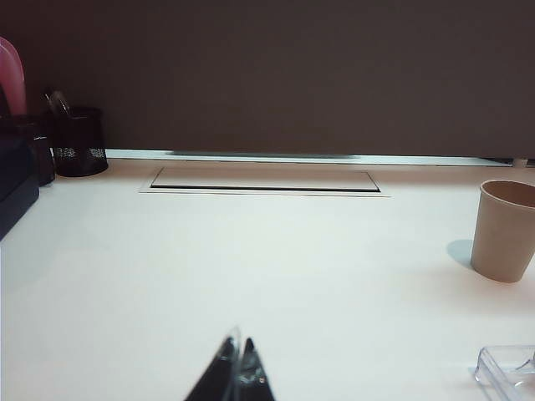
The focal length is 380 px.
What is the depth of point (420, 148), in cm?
71.3
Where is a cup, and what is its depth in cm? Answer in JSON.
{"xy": [504, 240], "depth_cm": 38.3}
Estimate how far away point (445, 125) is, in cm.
69.4
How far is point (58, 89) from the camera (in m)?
0.64
